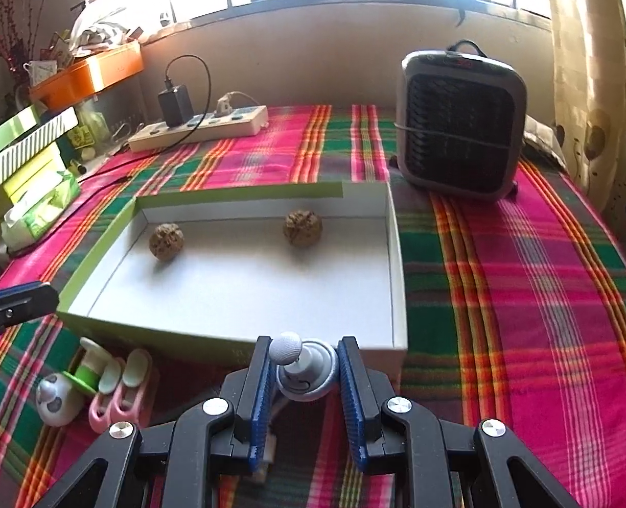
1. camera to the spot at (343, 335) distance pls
Approximately 7.2 in
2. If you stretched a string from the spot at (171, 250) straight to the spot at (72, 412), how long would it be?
Approximately 5.9 in
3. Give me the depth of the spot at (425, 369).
Approximately 6.4 in
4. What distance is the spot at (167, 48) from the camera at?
Approximately 20.9 in
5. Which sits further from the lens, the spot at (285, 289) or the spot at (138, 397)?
The spot at (285, 289)
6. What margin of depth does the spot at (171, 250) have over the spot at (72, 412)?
Approximately 3.9 in
